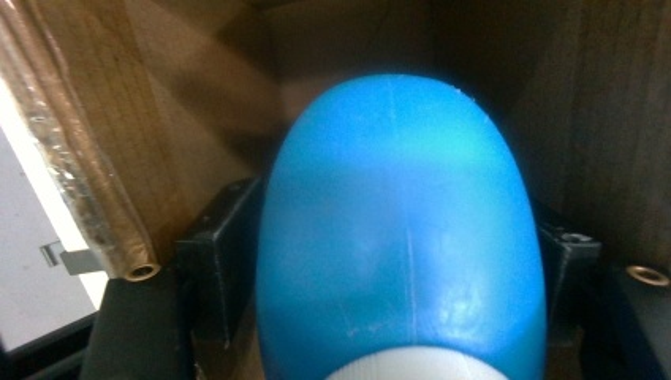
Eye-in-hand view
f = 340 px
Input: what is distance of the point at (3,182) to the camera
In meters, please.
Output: Roughly 0.270 meters.
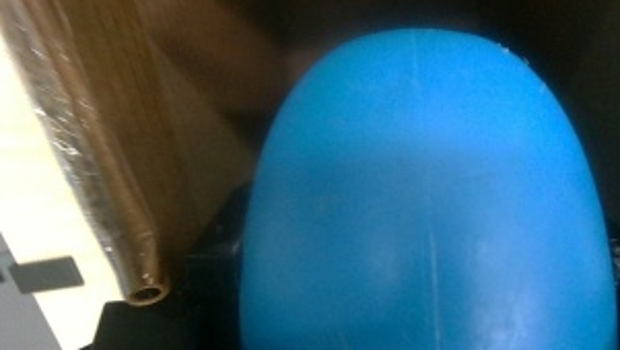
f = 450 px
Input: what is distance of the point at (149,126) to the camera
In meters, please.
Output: Roughly 0.086 meters.
